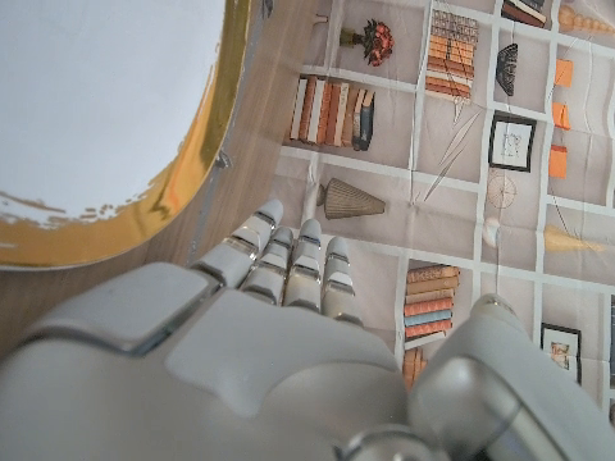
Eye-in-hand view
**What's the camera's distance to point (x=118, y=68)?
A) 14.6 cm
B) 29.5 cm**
A) 14.6 cm

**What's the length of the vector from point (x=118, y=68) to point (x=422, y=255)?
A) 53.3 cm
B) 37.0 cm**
A) 53.3 cm

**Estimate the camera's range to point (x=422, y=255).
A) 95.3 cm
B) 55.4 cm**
B) 55.4 cm

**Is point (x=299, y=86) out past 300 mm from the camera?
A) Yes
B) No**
A) Yes

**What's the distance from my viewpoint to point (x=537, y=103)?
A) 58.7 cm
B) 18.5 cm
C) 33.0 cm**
A) 58.7 cm

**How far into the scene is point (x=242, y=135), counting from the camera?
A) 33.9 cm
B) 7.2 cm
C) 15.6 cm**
A) 33.9 cm

